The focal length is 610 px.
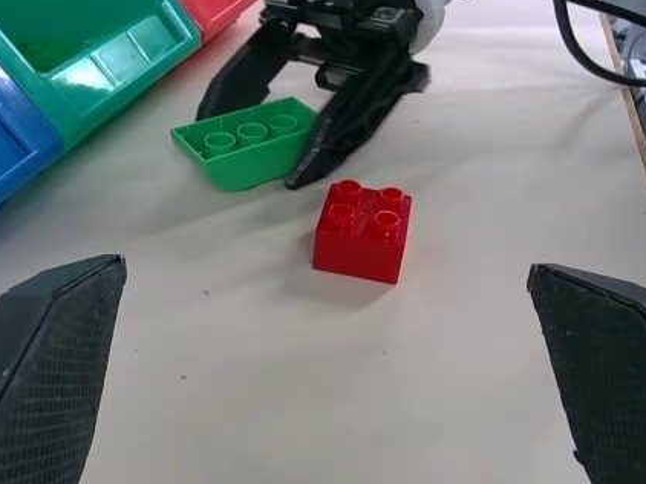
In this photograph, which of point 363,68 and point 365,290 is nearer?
point 365,290

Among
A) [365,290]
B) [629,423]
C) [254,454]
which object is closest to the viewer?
[629,423]

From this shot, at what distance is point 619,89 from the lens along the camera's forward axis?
0.336 meters

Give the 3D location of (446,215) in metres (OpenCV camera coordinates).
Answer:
(0.048, -0.010, 0.239)

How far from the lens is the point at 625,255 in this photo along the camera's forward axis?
8.84 inches

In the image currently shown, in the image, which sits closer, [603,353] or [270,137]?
[603,353]

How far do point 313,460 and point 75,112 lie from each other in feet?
0.528

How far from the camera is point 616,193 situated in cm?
25.8

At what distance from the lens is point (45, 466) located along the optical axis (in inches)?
2.63

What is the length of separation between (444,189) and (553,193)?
45 millimetres

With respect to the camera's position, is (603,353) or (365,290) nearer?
(603,353)

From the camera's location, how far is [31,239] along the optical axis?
219 mm

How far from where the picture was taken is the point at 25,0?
0.312 m

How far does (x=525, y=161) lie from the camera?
273 millimetres

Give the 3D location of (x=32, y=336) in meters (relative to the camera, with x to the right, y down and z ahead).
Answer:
(-0.033, 0.011, 0.067)

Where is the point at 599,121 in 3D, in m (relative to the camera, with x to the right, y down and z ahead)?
(0.137, -0.060, 0.306)

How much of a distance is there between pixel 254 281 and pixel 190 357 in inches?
1.51

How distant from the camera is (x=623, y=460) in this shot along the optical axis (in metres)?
0.077

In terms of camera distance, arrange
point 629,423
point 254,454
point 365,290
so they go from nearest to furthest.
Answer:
point 629,423, point 254,454, point 365,290

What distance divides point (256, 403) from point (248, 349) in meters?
0.020

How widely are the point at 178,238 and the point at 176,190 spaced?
0.031 m

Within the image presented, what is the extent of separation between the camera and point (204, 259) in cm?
21.4

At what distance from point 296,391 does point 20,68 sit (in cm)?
15.5
